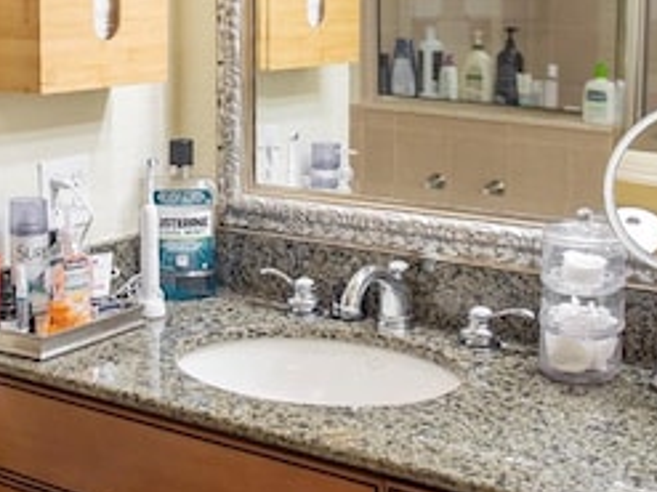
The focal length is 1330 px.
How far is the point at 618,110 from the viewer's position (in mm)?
1892

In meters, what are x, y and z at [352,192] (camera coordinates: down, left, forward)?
(-0.09, -0.04, 2.15)

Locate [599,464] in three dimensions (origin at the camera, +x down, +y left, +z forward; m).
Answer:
(0.24, -0.30, 1.53)

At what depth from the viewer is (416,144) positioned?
209 centimetres

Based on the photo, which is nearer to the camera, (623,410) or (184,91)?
(623,410)

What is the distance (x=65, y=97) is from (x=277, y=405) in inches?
25.6

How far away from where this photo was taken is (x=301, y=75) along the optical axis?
2182mm

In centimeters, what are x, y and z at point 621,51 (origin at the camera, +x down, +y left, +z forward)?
(-27, -41, 188)

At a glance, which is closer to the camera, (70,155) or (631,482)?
(631,482)

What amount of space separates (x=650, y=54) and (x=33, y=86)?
87 cm

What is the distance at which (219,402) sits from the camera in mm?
1731

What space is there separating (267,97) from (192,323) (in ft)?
1.35

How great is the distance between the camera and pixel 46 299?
192 centimetres

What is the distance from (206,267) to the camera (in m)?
2.19

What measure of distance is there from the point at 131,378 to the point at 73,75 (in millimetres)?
460

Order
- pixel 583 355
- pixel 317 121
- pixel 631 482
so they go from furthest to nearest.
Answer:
pixel 317 121 → pixel 583 355 → pixel 631 482

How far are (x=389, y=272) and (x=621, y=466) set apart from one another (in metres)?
0.62

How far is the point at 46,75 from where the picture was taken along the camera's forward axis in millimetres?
1881

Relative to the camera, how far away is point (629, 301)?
6.14ft

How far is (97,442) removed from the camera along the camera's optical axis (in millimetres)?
1828

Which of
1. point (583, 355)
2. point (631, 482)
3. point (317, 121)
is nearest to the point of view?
point (631, 482)

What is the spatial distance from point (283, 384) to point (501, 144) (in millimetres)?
487

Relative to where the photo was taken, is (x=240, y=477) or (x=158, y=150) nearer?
(x=240, y=477)
